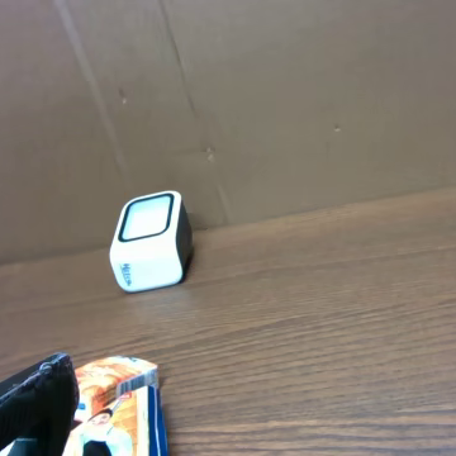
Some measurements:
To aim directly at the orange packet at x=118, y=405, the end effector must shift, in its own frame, down.
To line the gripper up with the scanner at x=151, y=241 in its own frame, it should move 15.5 centimeters to the left and 16.1 centimeters down.
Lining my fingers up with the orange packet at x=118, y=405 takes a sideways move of 11.2 centimeters to the left.
